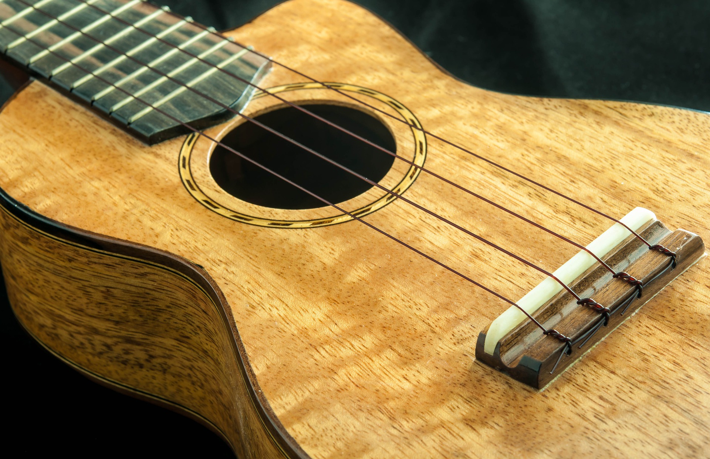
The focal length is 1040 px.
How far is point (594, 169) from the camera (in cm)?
26.6
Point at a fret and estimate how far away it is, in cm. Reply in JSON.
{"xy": [150, 64], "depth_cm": 30.4}
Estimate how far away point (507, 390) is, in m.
0.222
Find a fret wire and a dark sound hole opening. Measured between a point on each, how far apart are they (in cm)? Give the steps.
Fret wire: pixel (188, 86), depth ≈ 29.6 cm
Dark sound hole opening: pixel (303, 160), depth ≈ 28.9 cm
Offset in the image plane ≈ 4.0 cm
Depth offset = 29.6 − 28.9 = 0.7 cm
Straight-line distance = √(offset in the image plane² + depth offset²) = √(4.0² + 0.7²) = 4.1 cm
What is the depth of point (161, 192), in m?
0.271
